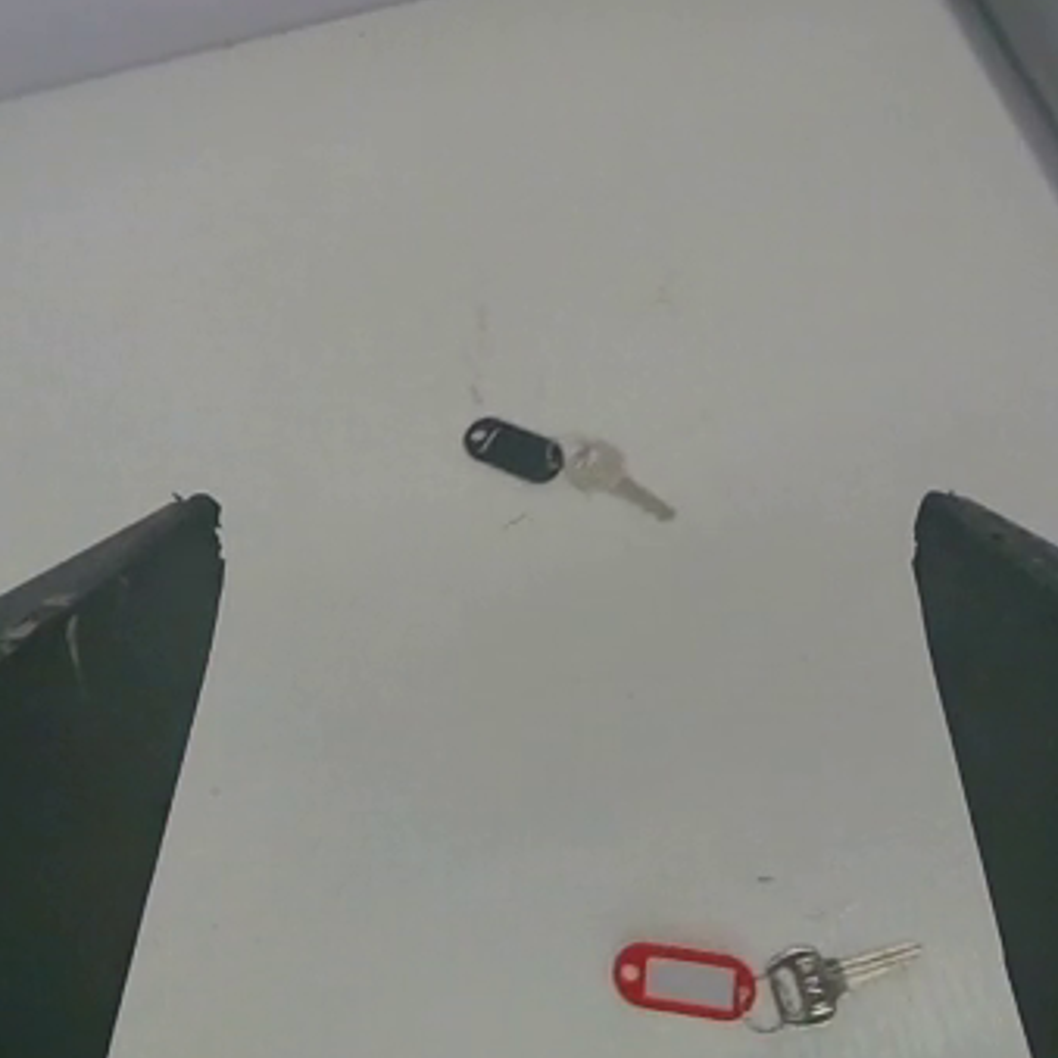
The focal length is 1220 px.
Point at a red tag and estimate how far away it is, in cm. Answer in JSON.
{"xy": [666, 978], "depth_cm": 41.0}
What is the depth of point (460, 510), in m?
0.53
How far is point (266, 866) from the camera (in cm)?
45.4
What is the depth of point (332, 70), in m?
0.70
